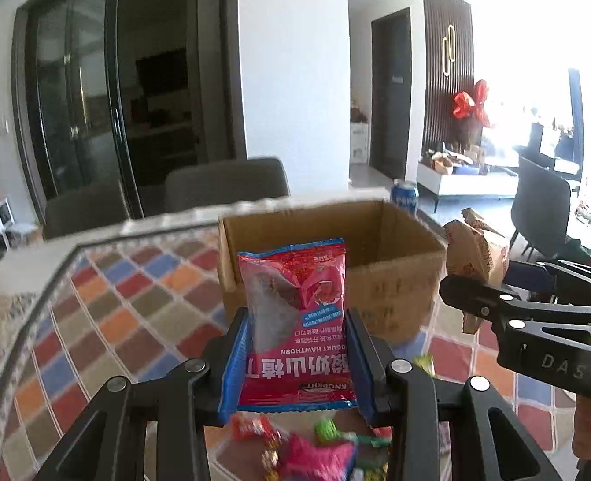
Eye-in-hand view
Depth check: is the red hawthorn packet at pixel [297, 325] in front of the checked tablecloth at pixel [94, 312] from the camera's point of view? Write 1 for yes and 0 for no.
1

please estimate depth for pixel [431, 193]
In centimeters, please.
Its depth is about 235.7 centimeters.

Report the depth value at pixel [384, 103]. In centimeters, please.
310.8 centimeters or so.

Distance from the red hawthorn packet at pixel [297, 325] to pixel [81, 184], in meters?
1.947 meters

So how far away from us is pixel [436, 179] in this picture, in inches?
Depth: 86.6 inches.

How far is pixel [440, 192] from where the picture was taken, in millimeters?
That's 2206 millimeters.

